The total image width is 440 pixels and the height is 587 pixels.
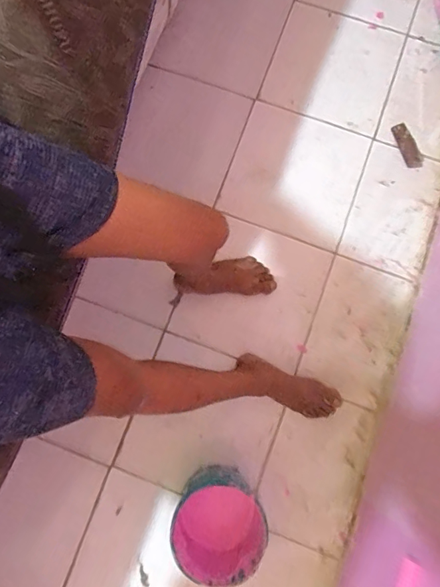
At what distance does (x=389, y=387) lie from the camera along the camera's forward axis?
1.019 m

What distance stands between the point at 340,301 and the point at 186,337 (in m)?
0.352

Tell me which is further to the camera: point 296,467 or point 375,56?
point 375,56

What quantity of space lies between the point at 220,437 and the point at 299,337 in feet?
0.892

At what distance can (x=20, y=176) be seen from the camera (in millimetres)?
433

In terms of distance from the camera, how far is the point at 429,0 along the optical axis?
1184 mm

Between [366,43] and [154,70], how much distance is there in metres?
0.548

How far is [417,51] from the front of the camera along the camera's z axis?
3.750ft

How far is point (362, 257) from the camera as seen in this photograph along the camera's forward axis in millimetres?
1068

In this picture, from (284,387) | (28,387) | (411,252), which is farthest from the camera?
(411,252)

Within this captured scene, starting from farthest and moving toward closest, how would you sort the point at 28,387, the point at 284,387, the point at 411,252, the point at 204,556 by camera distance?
the point at 411,252
the point at 284,387
the point at 204,556
the point at 28,387

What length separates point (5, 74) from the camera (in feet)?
1.516

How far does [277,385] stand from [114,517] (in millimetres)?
438

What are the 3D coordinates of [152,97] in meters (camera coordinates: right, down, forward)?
(-0.168, -0.487, 1.094)

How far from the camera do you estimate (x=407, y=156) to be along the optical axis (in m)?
1.096

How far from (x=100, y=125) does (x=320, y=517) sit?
0.860m

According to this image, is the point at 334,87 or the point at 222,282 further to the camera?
the point at 334,87

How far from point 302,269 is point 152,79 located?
23.69 inches

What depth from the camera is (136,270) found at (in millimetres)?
1017

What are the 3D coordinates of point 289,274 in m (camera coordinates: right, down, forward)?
(0.157, -0.046, 1.059)

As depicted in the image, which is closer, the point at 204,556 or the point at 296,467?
the point at 204,556

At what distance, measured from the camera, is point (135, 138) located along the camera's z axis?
106.3 cm

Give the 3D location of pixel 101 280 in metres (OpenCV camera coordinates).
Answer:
(-0.265, -0.031, 1.018)
